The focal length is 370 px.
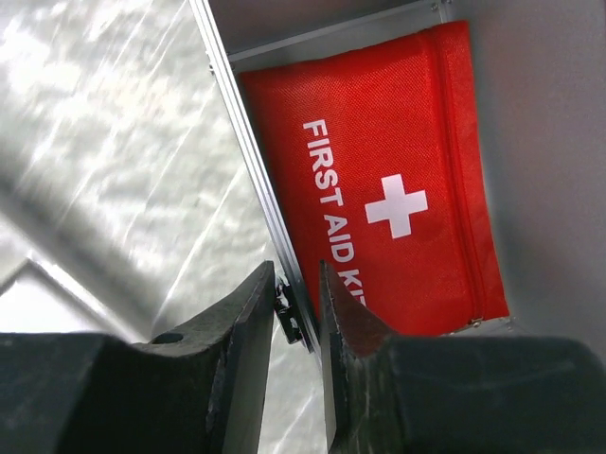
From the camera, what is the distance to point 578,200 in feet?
0.59

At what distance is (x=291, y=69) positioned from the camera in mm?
202

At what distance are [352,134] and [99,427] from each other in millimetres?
188

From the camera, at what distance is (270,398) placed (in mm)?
270

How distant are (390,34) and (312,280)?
0.16 metres

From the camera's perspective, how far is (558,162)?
18.3 centimetres

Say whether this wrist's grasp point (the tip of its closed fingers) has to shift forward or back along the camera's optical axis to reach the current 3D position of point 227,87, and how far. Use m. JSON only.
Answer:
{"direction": "back", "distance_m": 0.033}

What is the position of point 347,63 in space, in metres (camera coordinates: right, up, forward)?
(0.020, 0.088, 0.203)

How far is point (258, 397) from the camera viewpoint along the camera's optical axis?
11.6cm

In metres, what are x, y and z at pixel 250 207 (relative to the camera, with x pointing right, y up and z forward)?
(-0.039, 0.011, 0.243)

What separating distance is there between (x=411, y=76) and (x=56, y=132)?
0.21 metres

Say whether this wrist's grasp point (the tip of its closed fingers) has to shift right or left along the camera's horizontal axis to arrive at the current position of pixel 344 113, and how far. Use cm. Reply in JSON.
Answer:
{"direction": "right", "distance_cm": 2.4}

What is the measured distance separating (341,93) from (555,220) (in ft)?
0.44

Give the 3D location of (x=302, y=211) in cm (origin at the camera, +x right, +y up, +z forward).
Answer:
(-0.4, 0.8, 21.0)

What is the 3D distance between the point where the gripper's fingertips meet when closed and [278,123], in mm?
92

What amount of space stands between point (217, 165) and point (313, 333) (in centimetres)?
13.6

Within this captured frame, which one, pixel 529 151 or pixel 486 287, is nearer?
pixel 529 151

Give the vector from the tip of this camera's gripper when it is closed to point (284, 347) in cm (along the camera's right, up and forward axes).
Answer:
(-1.3, -6.9, 11.5)

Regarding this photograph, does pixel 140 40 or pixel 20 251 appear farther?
pixel 140 40

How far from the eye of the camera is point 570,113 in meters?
0.17

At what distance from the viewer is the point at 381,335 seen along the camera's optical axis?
77 millimetres

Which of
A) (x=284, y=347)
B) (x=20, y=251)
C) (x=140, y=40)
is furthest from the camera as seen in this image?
(x=284, y=347)

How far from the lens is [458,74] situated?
21.0 centimetres

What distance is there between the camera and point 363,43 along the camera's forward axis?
0.23 meters

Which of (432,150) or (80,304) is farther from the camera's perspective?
(80,304)

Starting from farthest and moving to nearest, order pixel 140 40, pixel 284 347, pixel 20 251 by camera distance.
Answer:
pixel 284 347 → pixel 140 40 → pixel 20 251
